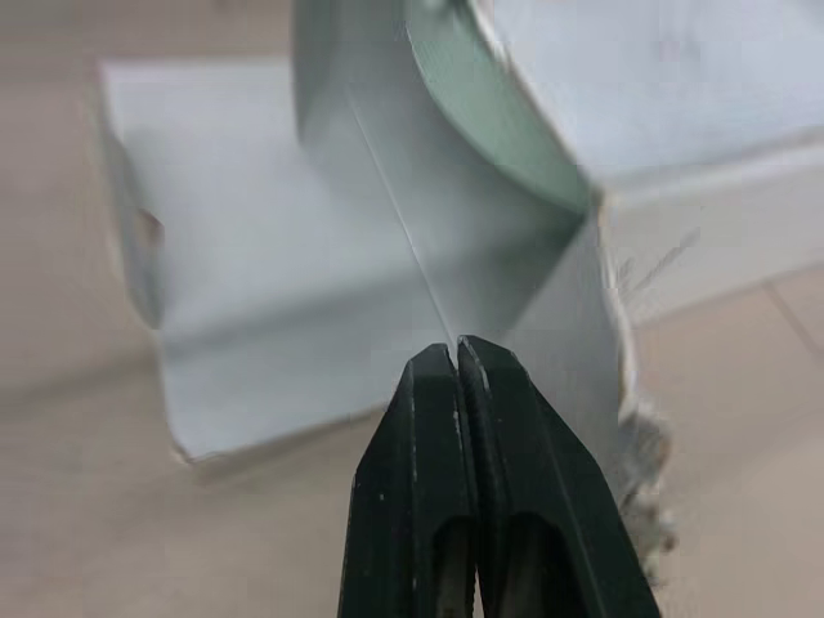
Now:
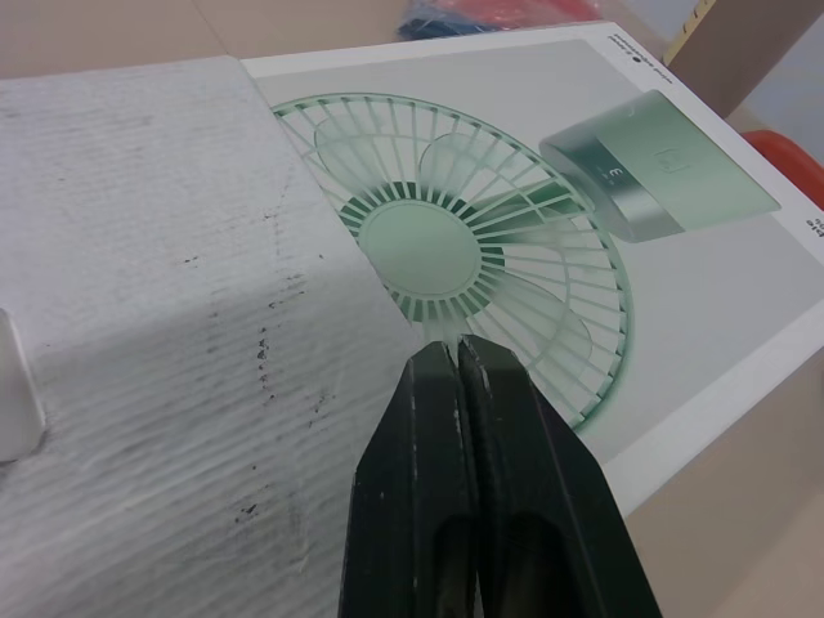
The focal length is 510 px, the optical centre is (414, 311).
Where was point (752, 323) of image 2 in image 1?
out of view
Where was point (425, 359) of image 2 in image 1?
on the gripper
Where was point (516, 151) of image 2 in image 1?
out of view
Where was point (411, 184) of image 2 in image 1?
out of view
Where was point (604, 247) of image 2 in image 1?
out of view
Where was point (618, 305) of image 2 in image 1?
out of view
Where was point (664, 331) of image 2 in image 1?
out of view
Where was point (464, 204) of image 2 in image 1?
out of view
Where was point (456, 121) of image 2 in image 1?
out of view
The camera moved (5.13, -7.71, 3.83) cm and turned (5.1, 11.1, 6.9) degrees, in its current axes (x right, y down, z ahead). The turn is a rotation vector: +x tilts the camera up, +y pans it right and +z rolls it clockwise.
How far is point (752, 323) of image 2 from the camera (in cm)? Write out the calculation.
In image 1: out of view, so can't triangulate
Depth ≈ 13.4 cm
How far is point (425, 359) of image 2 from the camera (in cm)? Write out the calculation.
In image 1: it moves with the camera, so can't triangulate
Depth ≈ 9.2 cm
